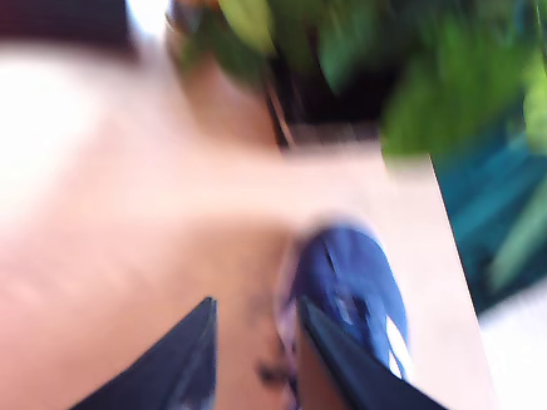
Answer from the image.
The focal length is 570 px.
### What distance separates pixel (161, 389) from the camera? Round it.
~9 centimetres

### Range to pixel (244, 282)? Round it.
~46 centimetres

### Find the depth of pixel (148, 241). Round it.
~46 centimetres

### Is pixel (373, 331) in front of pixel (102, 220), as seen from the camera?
yes

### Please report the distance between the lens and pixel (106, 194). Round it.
~47 centimetres

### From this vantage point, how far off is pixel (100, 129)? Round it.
~49 centimetres

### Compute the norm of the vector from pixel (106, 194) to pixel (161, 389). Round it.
~40 centimetres

